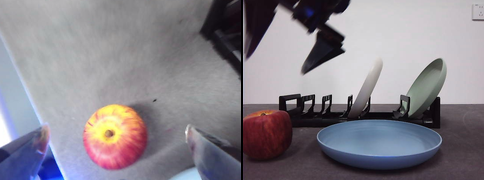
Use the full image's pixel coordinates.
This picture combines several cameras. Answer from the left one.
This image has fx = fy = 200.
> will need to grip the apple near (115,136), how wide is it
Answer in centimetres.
6.6 cm
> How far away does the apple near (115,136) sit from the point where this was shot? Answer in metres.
0.200 m
